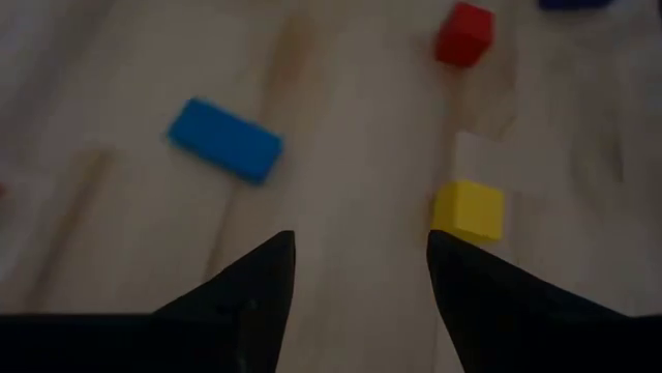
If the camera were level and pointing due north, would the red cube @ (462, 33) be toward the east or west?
east

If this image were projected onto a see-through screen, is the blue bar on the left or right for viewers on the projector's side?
left

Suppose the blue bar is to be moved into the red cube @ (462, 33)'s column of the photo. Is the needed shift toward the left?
no

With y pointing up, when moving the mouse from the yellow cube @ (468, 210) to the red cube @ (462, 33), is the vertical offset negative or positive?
positive

